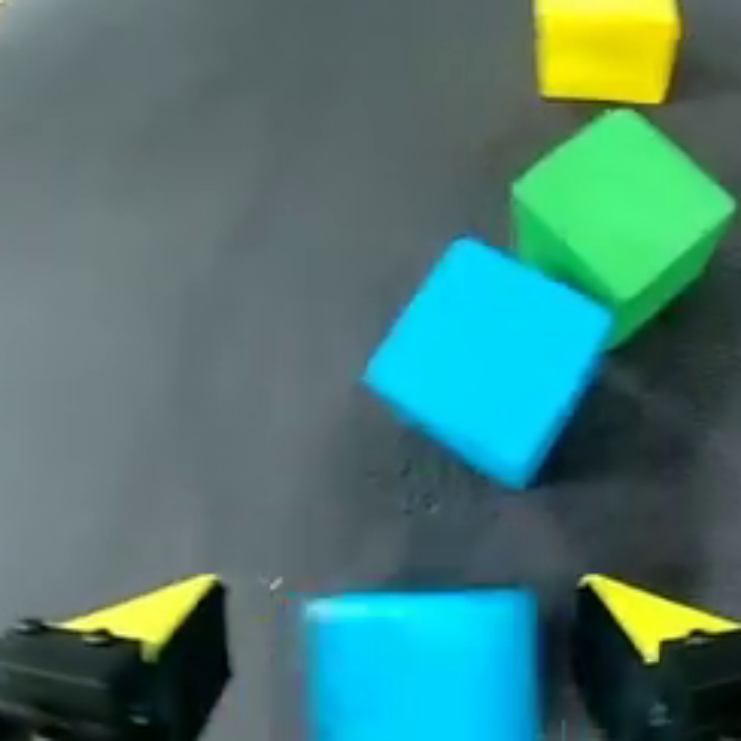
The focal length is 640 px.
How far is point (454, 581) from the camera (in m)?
0.12
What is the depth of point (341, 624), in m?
0.09
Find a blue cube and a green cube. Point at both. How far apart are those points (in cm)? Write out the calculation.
Blue cube: at (487, 362), depth ≈ 10.1 cm
Green cube: at (618, 214), depth ≈ 10.6 cm
Offset in the image plane ≈ 3.5 cm
Depth offset = 10.6 - 10.1 = 0.5 cm
Straight-line distance = √(offset in the image plane² + depth offset²) = √(3.5² + 0.5²) = 3.5 cm
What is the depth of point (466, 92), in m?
0.15
